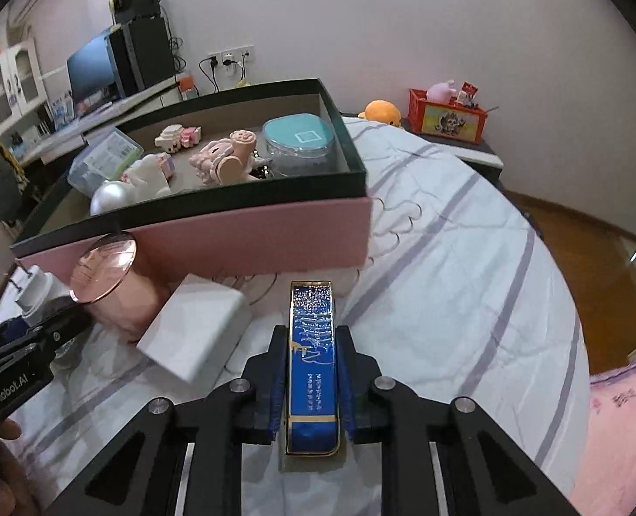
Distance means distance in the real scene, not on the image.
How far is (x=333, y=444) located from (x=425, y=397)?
0.049 m

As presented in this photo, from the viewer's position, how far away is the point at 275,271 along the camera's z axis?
0.485ft

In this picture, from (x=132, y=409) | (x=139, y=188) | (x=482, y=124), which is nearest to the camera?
(x=132, y=409)

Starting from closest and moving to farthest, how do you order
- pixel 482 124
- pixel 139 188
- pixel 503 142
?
1. pixel 139 188
2. pixel 482 124
3. pixel 503 142

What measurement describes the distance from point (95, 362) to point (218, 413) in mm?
121

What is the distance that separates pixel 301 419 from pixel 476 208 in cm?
19.2

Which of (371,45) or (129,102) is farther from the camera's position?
(371,45)

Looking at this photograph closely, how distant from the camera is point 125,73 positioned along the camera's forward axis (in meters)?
0.741

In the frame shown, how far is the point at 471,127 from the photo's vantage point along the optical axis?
0.930 m

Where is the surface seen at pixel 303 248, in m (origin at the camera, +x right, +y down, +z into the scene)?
(-0.008, -0.005, 0.138)

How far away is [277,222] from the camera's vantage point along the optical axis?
12.4 centimetres

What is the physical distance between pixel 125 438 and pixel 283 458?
6.7 centimetres

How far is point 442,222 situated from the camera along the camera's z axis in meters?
0.172

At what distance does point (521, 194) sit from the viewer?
1.308 m

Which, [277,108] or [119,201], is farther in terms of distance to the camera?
[277,108]

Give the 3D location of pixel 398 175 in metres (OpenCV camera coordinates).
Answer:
(0.067, -0.069, 0.211)

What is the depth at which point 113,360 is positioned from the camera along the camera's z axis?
11.4 cm

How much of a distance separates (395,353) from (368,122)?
281 millimetres

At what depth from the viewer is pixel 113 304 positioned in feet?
0.316

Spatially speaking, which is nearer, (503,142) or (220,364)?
(220,364)

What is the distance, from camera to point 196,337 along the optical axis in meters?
0.106

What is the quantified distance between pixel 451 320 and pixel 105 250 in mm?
184

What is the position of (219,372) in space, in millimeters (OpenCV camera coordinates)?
(-46, 54, 112)
